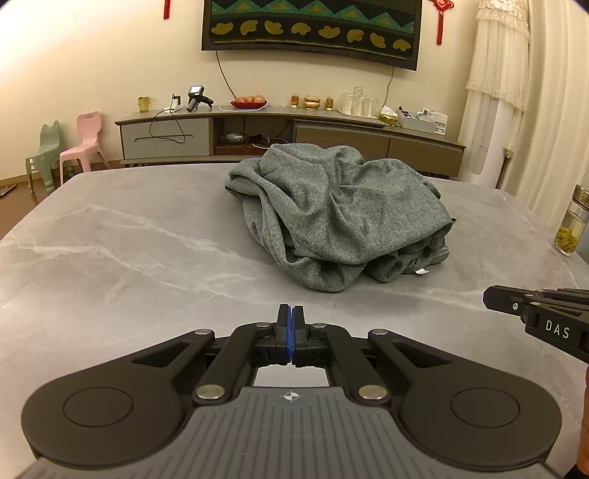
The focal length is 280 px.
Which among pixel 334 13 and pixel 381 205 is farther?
pixel 334 13

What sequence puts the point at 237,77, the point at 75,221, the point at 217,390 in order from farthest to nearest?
the point at 237,77 → the point at 75,221 → the point at 217,390

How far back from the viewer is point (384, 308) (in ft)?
0.810

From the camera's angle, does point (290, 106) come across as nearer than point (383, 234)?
No

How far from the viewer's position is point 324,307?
24.8 cm

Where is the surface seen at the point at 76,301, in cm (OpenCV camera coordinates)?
(-23.7, 5.5, 22.9)

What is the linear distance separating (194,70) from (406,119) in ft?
4.965

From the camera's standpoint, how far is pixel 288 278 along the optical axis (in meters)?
0.282

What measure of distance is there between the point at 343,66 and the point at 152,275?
74.12 inches

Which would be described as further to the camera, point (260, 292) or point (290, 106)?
point (290, 106)

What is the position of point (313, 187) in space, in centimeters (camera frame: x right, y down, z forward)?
(2.1, -6.8, 29.6)

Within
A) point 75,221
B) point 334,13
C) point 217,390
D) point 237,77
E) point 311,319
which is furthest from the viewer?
point 237,77

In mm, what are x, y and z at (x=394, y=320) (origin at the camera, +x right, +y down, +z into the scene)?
(91, 63, 234)

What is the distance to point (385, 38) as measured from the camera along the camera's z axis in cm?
136.2

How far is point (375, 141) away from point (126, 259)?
63.26 inches

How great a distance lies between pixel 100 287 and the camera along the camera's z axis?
0.252 metres

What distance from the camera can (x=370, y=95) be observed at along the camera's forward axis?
5.561ft

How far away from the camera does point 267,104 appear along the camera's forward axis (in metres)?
1.705

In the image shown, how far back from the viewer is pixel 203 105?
1588mm

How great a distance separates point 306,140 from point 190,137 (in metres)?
0.701

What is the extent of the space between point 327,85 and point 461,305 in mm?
1841

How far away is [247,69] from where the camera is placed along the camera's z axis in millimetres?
1555

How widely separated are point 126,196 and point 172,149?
125.3cm
